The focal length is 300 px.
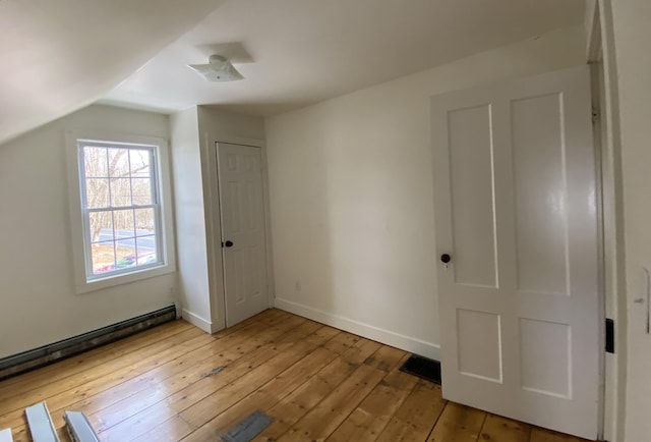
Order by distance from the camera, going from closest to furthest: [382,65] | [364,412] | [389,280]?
1. [364,412]
2. [382,65]
3. [389,280]

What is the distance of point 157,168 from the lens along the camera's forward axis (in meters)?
3.54

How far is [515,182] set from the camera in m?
1.79

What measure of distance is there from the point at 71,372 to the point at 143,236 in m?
1.43

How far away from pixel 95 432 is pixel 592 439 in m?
2.94

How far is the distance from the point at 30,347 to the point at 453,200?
3.78 metres

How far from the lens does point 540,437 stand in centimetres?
172

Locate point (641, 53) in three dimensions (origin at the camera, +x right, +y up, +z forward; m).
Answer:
(0.60, 0.32, 0.56)

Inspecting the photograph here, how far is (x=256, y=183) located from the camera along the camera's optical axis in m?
3.71

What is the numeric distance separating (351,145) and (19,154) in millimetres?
2954

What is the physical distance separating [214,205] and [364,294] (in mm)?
1876

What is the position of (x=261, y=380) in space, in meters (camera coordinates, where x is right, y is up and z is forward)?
(-0.51, -1.27, 2.38)

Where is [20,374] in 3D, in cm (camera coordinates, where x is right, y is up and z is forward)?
(-263, -132, 258)

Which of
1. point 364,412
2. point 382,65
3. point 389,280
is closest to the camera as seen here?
point 364,412

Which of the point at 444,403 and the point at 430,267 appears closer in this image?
the point at 444,403

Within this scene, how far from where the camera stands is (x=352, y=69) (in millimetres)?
2418

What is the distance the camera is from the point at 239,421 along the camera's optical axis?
1.94 meters

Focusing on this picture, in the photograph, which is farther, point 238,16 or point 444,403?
point 444,403

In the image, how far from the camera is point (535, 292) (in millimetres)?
1761

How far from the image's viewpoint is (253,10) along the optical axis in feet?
5.21

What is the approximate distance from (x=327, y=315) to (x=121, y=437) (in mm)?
1983

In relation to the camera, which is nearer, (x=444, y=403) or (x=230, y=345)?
(x=444, y=403)

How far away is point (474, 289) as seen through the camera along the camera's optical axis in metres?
1.93
